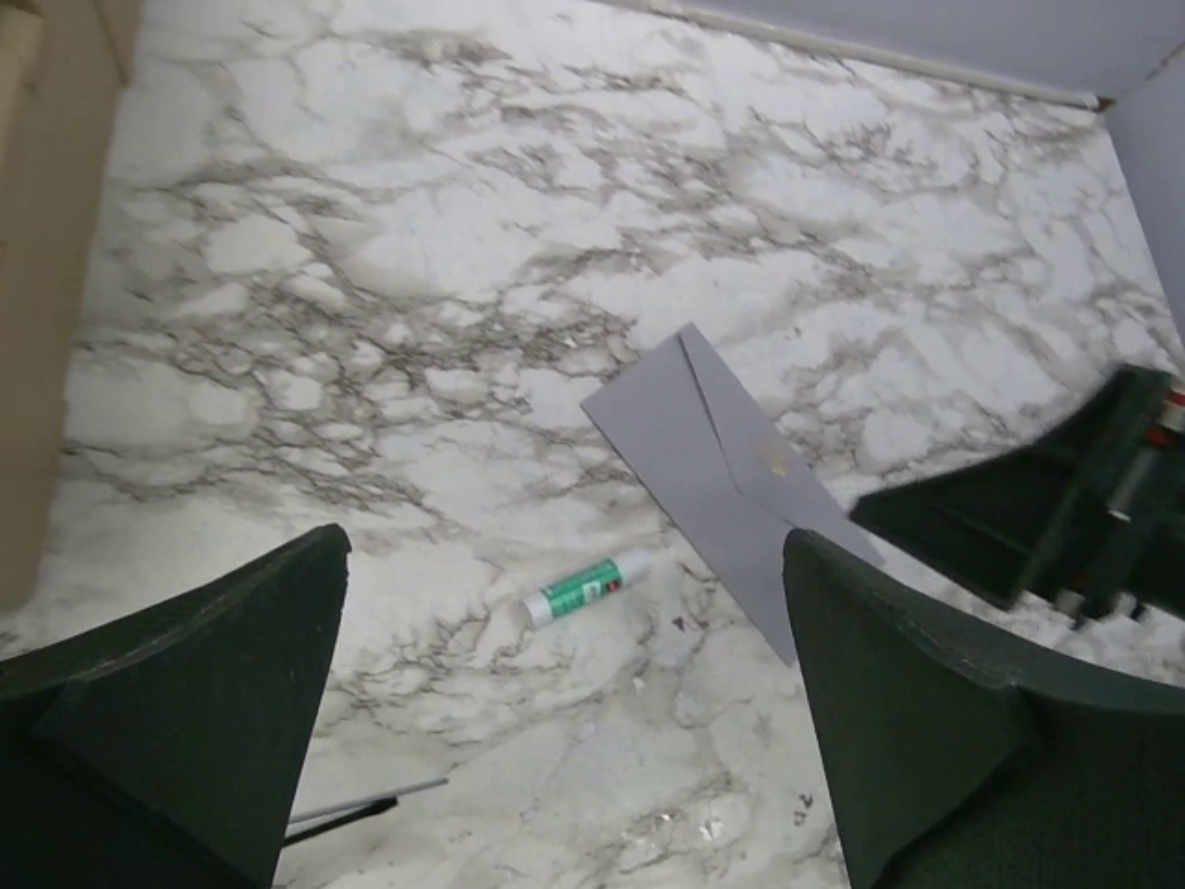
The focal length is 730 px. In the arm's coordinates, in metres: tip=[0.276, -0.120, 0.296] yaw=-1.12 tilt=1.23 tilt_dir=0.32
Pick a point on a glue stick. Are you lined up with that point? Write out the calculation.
Glue stick: pixel (602, 578)
Where the gripper would land if lowered vertically: (417, 648)
Gap right in the image: about 0.103 m
Gap up in the image: about 0.041 m
Image right, in the arm's axes = (cos(yaw), sin(yaw)) = (cos(-1.12), sin(-1.12)) = (0.436, -0.900)
Image up, in the arm's axes = (-sin(yaw), cos(yaw)) = (0.900, 0.436)
Move = gap right * image right + gap up * image up = 0.103 * (0.436, -0.900) + 0.041 * (0.900, 0.436) = (0.082, -0.075) m
Target = tip + move = (0.276, -0.120) + (0.082, -0.075) = (0.358, -0.195) m
Length of the move = sqrt(0.082^2 + (-0.075)^2) = 0.111 m
Lined up (within 0.02 m)? 0.111 >= 0.02, so no
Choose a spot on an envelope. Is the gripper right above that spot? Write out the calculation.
Envelope: pixel (676, 415)
Where the gripper would land if lowered vertically: (417, 648)
Gap right in the image: about 0.162 m
Gap up in the image: about 0.158 m
Image right, in the arm's axes = (cos(yaw), sin(yaw)) = (cos(-1.12), sin(-1.12)) = (0.436, -0.900)
Image up, in the arm's axes = (-sin(yaw), cos(yaw)) = (0.900, 0.436)
Move = gap right * image right + gap up * image up = 0.162 * (0.436, -0.900) + 0.158 * (0.900, 0.436) = (0.213, -0.077) m
Target = tip + move = (0.276, -0.120) + (0.213, -0.077) = (0.489, -0.197) m
Length of the move = sqrt(0.213^2 + (-0.077)^2) = 0.226 m
Lined up (within 0.02 m)? 0.226 >= 0.02, so no
